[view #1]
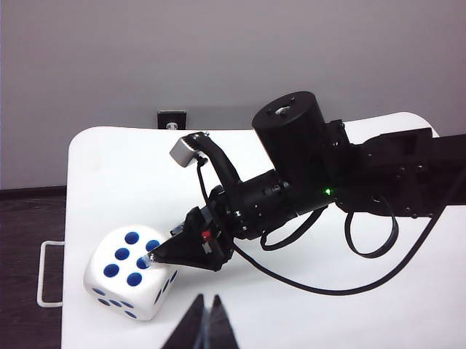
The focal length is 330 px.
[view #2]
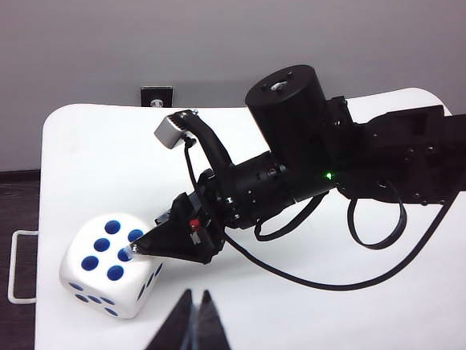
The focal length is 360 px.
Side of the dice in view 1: left.
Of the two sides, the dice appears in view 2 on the left.
